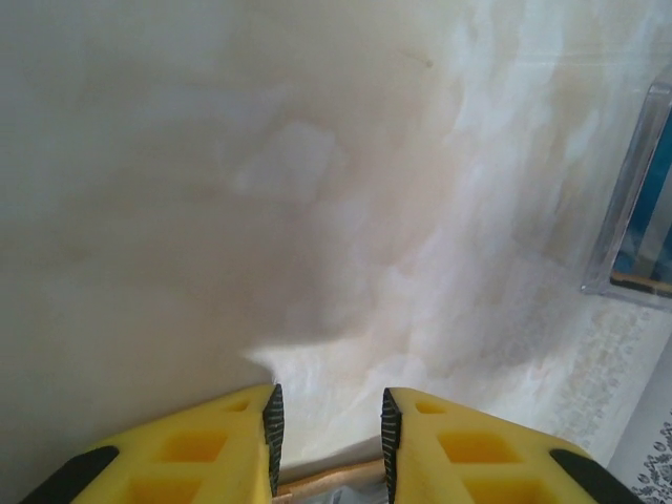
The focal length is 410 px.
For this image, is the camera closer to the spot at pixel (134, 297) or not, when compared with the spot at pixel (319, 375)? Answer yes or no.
yes
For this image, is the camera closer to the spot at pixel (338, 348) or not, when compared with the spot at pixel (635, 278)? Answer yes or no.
yes
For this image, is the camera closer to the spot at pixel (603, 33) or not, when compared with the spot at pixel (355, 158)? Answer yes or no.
no
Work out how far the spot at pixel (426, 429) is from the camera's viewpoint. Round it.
7cm
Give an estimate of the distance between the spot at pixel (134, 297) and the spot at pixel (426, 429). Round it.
5cm
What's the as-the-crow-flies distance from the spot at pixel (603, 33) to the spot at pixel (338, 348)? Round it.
14cm
